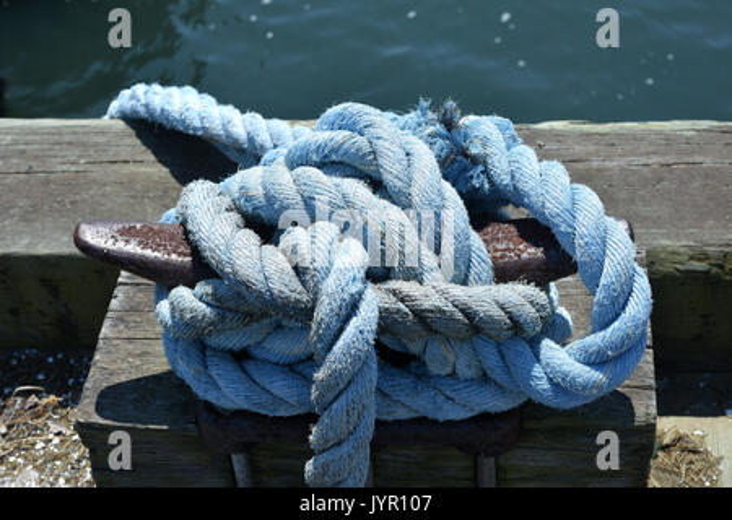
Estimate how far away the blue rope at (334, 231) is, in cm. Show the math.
Opposite edges: (156, 299), (653, 299)
Physical size ≈ 25.9 cm
Size in the image = 653 - 156 = 497 px
Focal length ≈ 1500 px
Depth = focal length * physical size / size in the image = 1500 * 25.9 / 497 = 78.2 cm
